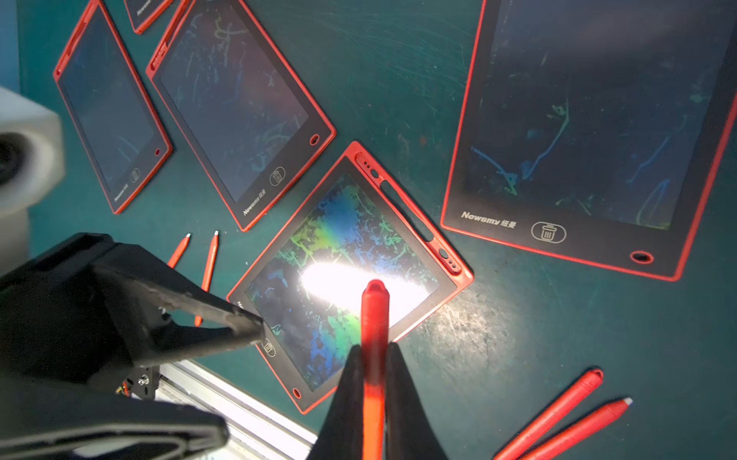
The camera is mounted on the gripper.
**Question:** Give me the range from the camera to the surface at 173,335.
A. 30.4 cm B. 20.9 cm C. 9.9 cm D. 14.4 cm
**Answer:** D.

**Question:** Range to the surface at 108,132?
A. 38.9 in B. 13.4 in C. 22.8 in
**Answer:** B.

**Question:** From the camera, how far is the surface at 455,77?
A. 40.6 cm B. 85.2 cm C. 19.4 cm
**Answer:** C.

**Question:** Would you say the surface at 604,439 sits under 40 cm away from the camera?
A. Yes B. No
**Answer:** A.

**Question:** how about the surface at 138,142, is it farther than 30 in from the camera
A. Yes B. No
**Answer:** B.

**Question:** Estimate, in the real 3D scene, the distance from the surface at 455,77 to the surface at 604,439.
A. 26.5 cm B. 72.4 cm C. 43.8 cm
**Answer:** A.

